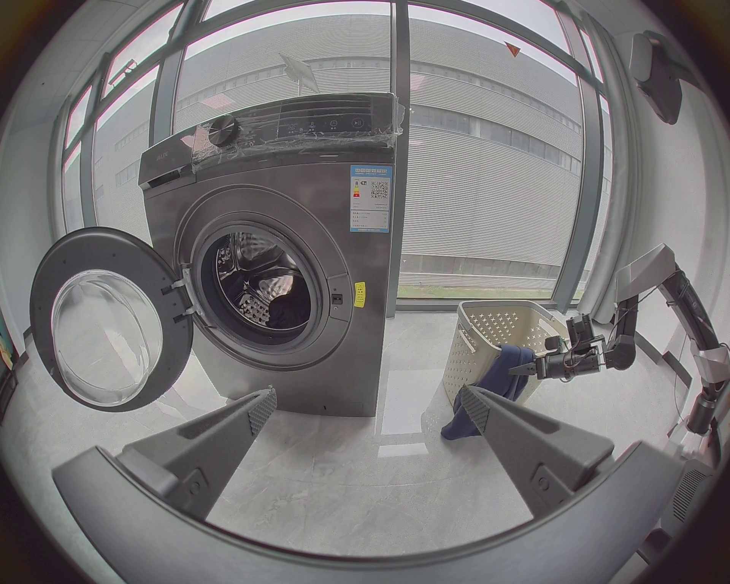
> is the camera less than 280 centimetres away from pixel (498, 285)
yes
> Pixel (202, 260) closer than pixel (208, 299)?
yes
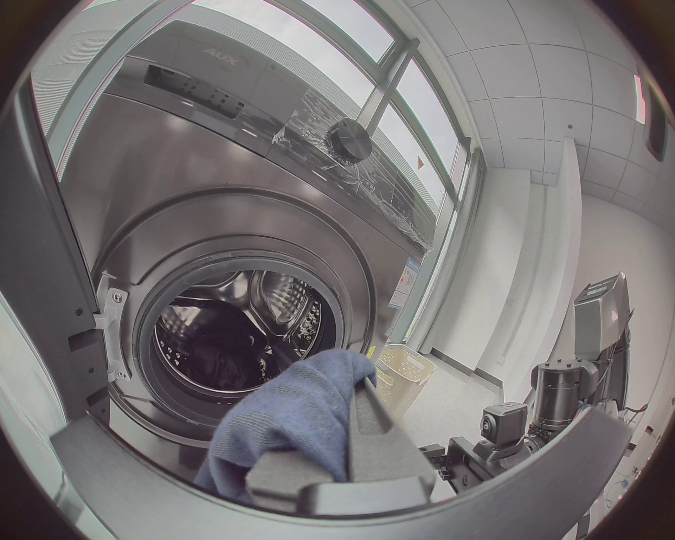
> is the camera less than 300 centimetres away from pixel (457, 290)
yes
> Pixel (184, 199) closer than pixel (451, 390)?
yes
